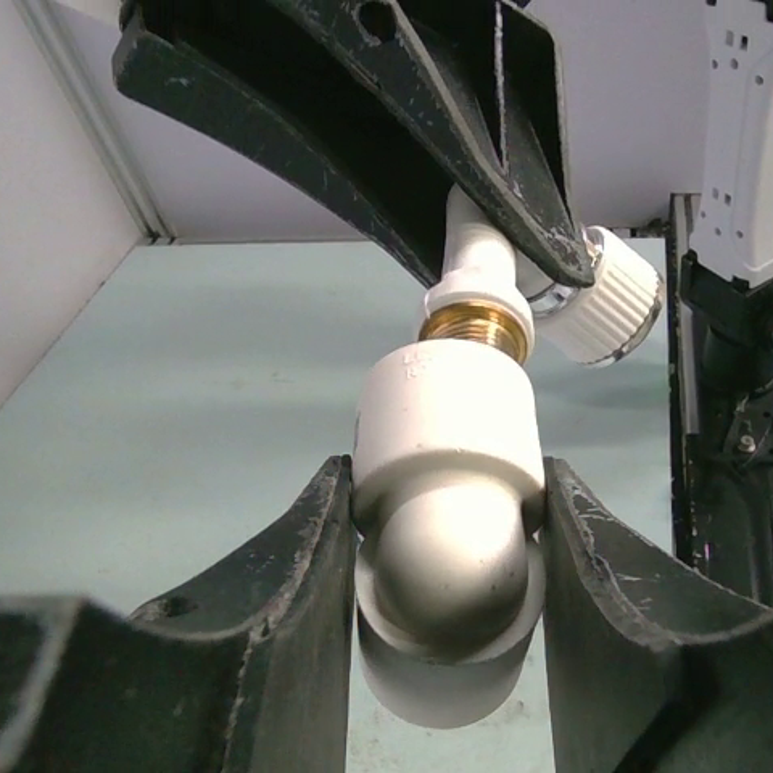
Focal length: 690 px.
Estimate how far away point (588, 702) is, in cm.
8.4
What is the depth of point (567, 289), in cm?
18.9
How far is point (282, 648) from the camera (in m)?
0.066
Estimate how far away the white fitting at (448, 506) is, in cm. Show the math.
True size: about 7.0 cm
Edge pixels: (448, 340), (448, 725)
Apparent size = 725 - 340 = 385 px
Depth = focal length * true size / apparent size = 690 * 7.0 / 385 = 12.5 cm
